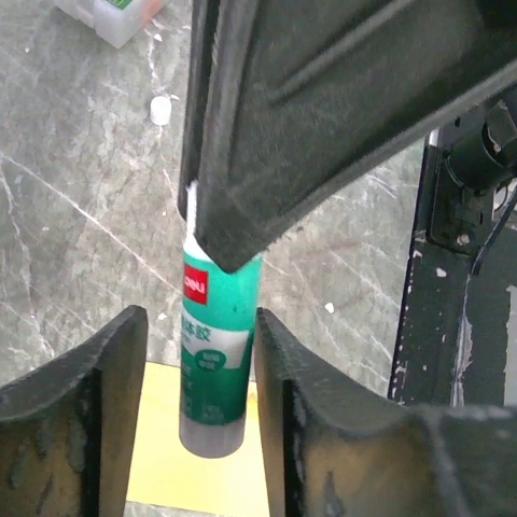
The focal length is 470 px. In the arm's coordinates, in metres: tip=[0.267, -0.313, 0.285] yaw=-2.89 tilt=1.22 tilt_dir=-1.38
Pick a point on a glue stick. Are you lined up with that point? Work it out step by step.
Glue stick: at (219, 293)
Where the gripper would land if lowered straight down: (200, 315)
Error right in the picture ≈ -0.001 m
Error up in the picture ≈ -0.003 m
Picture right, in the arm's axes = (cos(yaw), sin(yaw)) = (cos(-2.89), sin(-2.89)) = (-0.969, -0.249)
Picture up, in the arm's axes = (-sin(yaw), cos(yaw)) = (0.249, -0.969)
Move = error right * picture right + error up * picture up = -0.001 * (-0.969, -0.249) + (-0.003) * (0.249, -0.969) = (0.000, 0.003) m
Goal = tip + move = (0.267, -0.313) + (0.000, 0.003) = (0.267, -0.310) m
Length of the move = sqrt(0.000^2 + 0.003^2) = 0.003 m
Lined up (within 0.02 m)? 0.003 < 0.02, so yes
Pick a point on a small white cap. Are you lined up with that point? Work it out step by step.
Small white cap: at (162, 107)
Where the gripper would land if lowered straight down: (200, 315)
Error right in the picture ≈ -0.013 m
Error up in the picture ≈ 0.269 m
Picture right, in the arm's axes = (cos(yaw), sin(yaw)) = (cos(-2.89), sin(-2.89)) = (-0.969, -0.249)
Picture up, in the arm's axes = (-sin(yaw), cos(yaw)) = (0.249, -0.969)
Move = error right * picture right + error up * picture up = -0.013 * (-0.969, -0.249) + 0.269 * (0.249, -0.969) = (0.080, -0.257) m
Goal = tip + move = (0.267, -0.313) + (0.080, -0.257) = (0.347, -0.570) m
Length of the move = sqrt(0.080^2 + (-0.257)^2) = 0.269 m
Lined up (within 0.02 m)? 0.269 >= 0.02, so no
